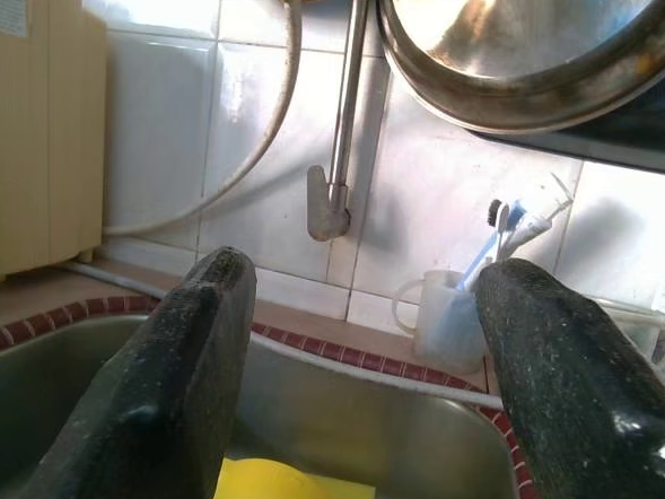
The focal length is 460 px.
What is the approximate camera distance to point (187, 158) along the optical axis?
1.702ft

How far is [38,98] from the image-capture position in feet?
1.353

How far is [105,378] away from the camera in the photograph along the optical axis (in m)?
0.061

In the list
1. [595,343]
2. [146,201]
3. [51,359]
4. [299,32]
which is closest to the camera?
[595,343]

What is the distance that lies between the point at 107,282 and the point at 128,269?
0.052m

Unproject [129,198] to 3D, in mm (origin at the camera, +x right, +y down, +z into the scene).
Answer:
(-246, -63, 546)

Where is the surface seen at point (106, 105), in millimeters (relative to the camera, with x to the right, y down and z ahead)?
(-269, -171, 534)

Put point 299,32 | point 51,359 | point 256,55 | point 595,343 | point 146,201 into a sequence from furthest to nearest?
1. point 146,201
2. point 256,55
3. point 51,359
4. point 299,32
5. point 595,343

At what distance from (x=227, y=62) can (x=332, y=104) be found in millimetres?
129

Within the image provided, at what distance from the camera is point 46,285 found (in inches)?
17.97

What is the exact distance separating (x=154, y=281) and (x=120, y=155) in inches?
6.29

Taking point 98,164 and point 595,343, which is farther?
point 98,164

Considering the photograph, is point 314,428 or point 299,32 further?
point 314,428

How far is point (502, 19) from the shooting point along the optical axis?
1.117 ft

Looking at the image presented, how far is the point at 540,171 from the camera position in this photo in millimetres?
424

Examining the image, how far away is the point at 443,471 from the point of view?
38.2 centimetres

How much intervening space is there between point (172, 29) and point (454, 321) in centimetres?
43.3

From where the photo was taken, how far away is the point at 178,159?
1.712ft

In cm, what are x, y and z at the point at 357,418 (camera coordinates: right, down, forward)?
(2.2, 15.2, 41.2)

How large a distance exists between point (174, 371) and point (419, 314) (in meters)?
0.387

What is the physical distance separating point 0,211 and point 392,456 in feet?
1.345

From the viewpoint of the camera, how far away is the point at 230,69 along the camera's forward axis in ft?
1.609

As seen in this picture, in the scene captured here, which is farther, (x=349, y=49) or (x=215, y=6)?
(x=215, y=6)
